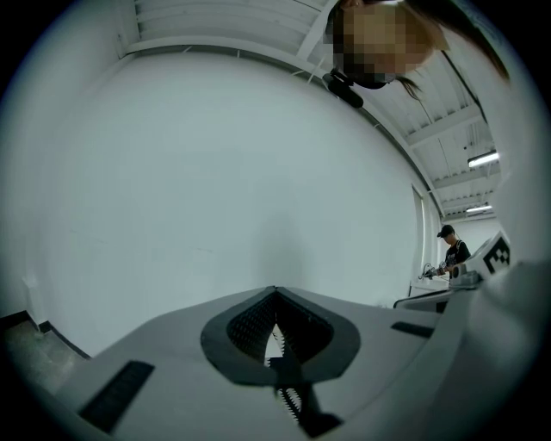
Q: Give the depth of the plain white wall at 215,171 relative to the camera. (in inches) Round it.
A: 21 inches
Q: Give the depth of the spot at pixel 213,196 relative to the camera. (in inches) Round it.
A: 21 inches
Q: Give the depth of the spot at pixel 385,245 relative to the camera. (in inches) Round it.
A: 35 inches
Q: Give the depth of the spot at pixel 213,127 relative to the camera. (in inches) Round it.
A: 22 inches
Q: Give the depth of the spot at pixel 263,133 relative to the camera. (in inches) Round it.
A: 25 inches
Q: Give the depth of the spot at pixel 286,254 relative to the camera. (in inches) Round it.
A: 23 inches
